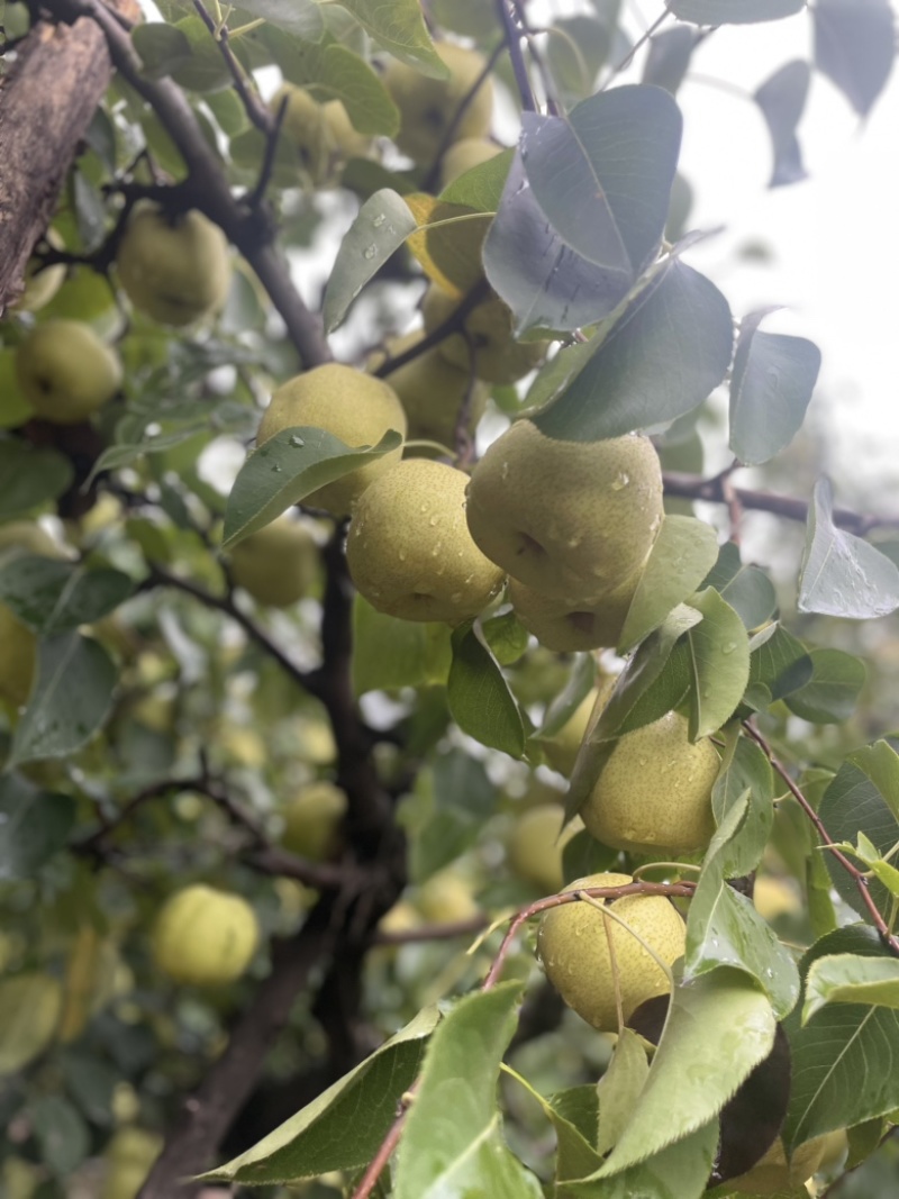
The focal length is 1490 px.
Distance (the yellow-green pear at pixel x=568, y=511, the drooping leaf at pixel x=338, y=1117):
22.2 cm
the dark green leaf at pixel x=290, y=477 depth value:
55.6 cm
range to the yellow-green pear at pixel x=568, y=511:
53.2 cm
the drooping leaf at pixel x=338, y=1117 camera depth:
49.9 cm
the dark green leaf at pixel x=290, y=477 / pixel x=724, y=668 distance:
17.5 cm
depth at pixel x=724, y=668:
54.8 cm
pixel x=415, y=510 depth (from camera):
58.5 cm
